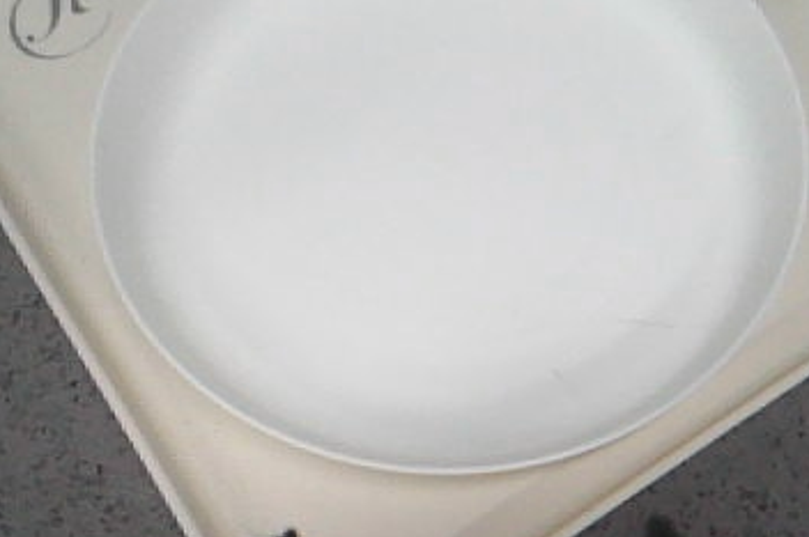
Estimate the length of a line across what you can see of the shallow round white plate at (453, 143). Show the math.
Physical size ≈ 18.4 cm
Opposite edges: (95, 170), (805, 170)
Size in pixels = 805 − 95 = 710 px
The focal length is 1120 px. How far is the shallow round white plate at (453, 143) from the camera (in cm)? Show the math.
Distance from the camera = focal length × physical size ÷ size in pixels = 1120 × 18.4 ÷ 710 = 29.0 cm
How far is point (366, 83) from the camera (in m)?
0.321
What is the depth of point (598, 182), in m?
0.308
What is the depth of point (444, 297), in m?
0.294
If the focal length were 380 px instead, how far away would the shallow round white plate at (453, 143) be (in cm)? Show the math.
Distance from the camera = focal length × physical size ÷ size in pixels = 380 × 18.4 ÷ 710 = 9.8 cm
